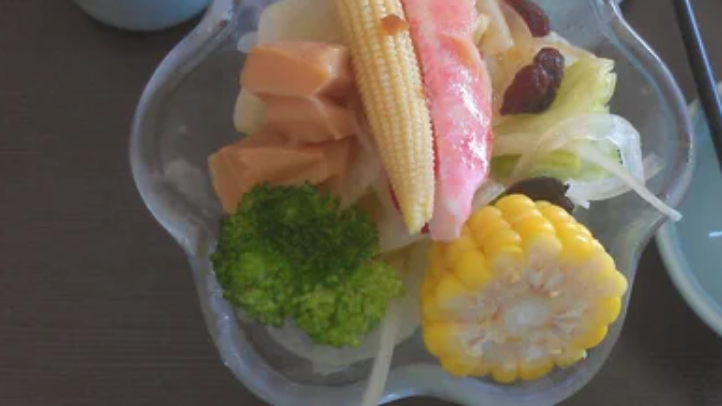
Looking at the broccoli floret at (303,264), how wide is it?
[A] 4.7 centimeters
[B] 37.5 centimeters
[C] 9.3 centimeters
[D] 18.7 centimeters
[A] 4.7 centimeters
